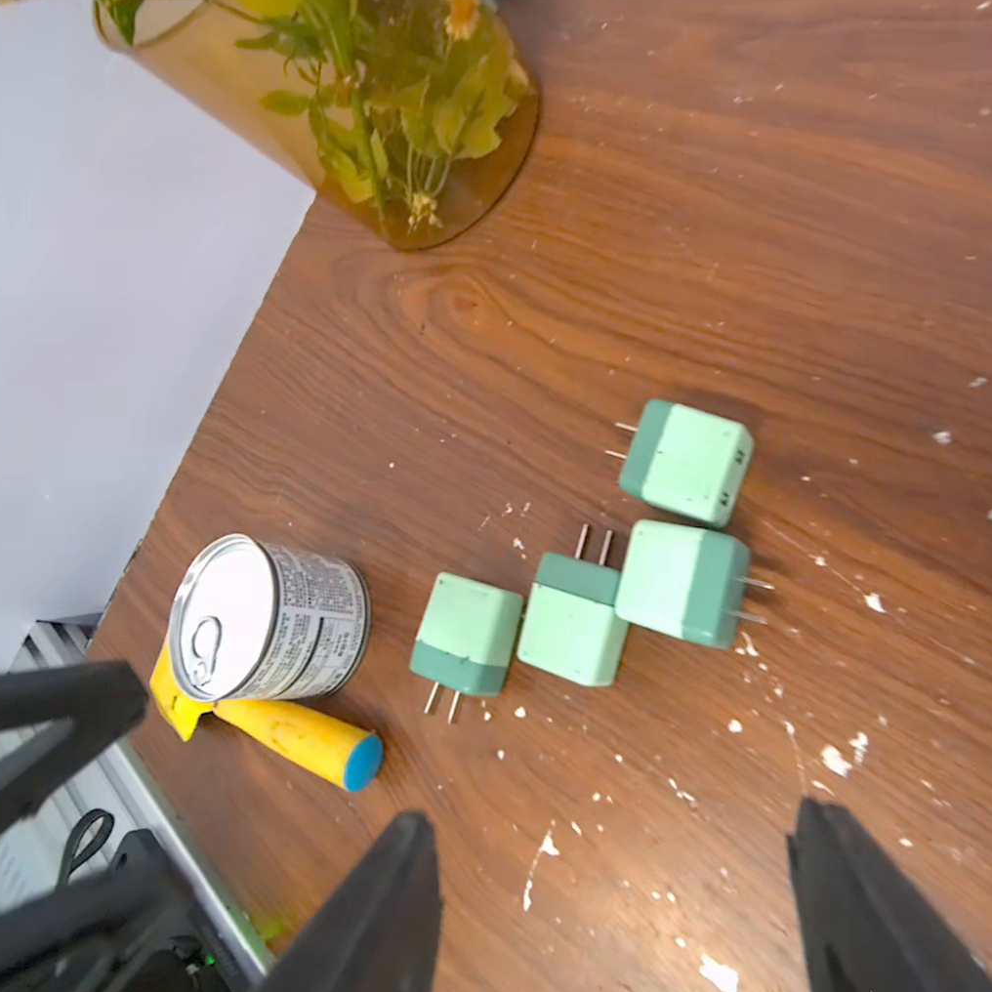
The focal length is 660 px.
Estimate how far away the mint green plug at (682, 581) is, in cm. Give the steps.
Physical size ≈ 5.1 cm
Opposite edges: (623, 569), (743, 595)
Apparent size = √((743 − 623)² + (595 − 569)²) = 123 px
Depth = focal length × physical size ÷ apparent size = 660 × 5.1 ÷ 123 = 27.4 cm
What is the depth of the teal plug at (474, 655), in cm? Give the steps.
Physical size ≈ 4.7 cm
Opposite edges: (415, 637), (508, 665)
Apparent size = √((508 − 415)² + (665 − 637)²) = 97 px
Depth = focal length × physical size ÷ apparent size = 660 × 4.7 ÷ 97 = 32.0 cm
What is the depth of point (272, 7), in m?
0.30
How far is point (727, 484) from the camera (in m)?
0.29
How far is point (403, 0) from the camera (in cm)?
34.0
